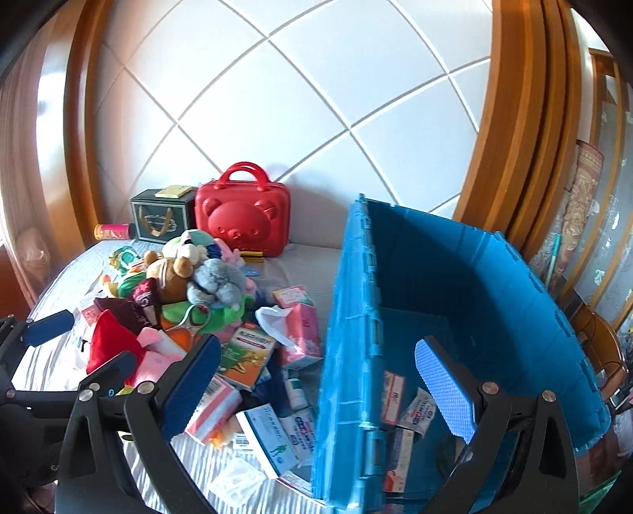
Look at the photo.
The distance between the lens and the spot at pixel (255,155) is 733 mm.
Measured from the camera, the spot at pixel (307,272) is 764 mm away.
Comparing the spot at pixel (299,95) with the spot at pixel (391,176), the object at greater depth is the spot at pixel (391,176).
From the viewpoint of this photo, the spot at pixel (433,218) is 528 mm away.
